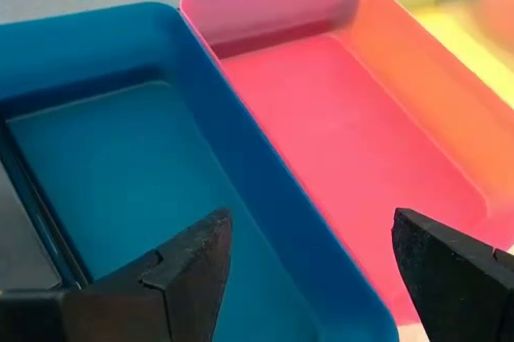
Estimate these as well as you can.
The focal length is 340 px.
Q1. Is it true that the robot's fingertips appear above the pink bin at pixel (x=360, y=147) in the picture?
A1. No.

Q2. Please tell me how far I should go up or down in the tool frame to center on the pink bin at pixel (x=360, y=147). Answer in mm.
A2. 33 mm down.

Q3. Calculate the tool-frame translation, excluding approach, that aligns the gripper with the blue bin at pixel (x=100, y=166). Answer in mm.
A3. 132 mm left / 26 mm down.

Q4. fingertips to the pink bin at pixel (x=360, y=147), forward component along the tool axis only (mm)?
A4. 178 mm.

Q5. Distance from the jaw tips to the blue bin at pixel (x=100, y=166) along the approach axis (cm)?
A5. 11.4 cm.

